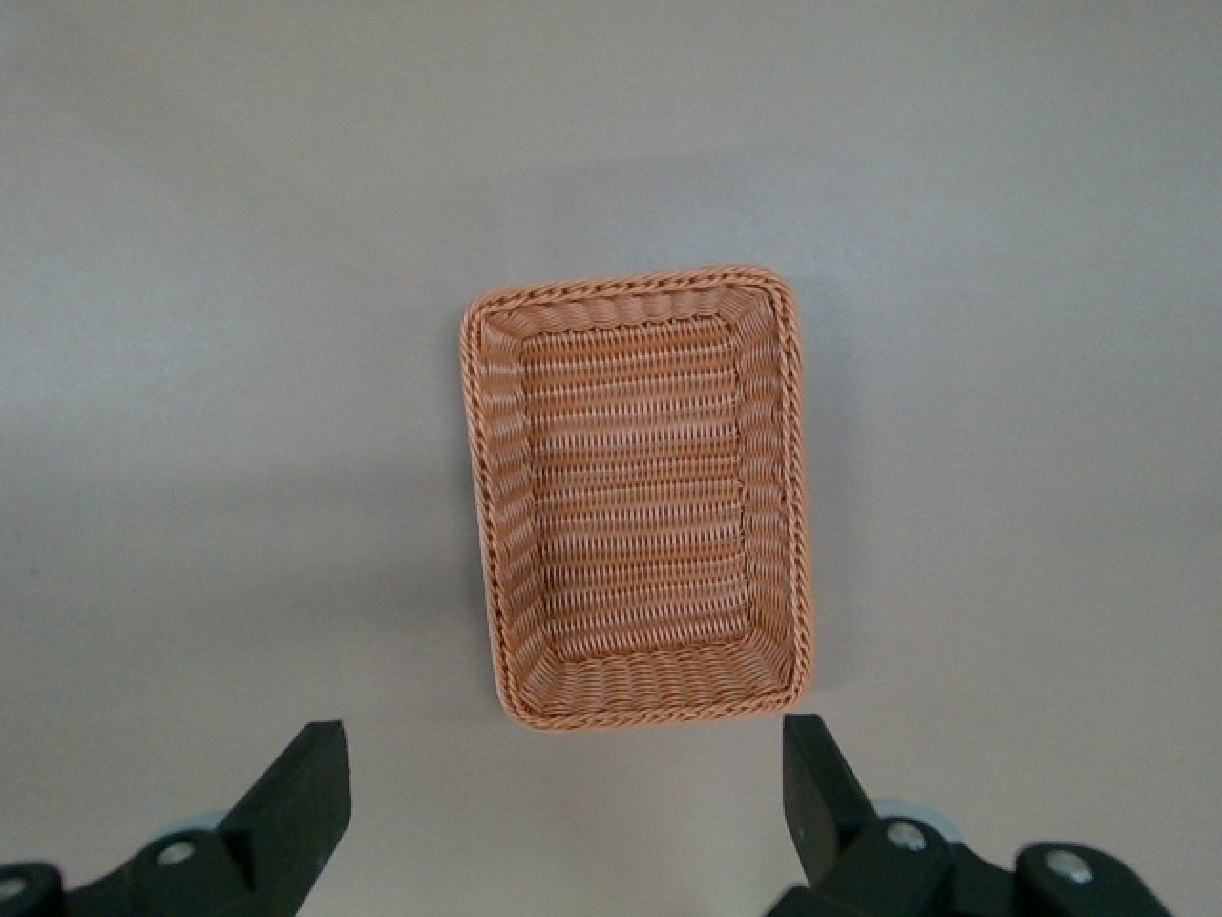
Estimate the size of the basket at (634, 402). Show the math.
True size ≈ 33.9 cm
Edges: (622, 277), (664, 720)
Size in the image = √((664 - 622)² + (720 - 277)²) = 445 px
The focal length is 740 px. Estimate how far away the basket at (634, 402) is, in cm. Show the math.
Distance from the camera = focal length × true size / size in the image = 740 × 33.9 / 445 = 56.4 cm
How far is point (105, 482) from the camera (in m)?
0.61
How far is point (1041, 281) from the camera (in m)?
0.57
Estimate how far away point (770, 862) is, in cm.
65.1
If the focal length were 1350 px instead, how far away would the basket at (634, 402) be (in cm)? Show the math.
Distance from the camera = focal length × true size / size in the image = 1350 × 33.9 / 445 = 102.8 cm
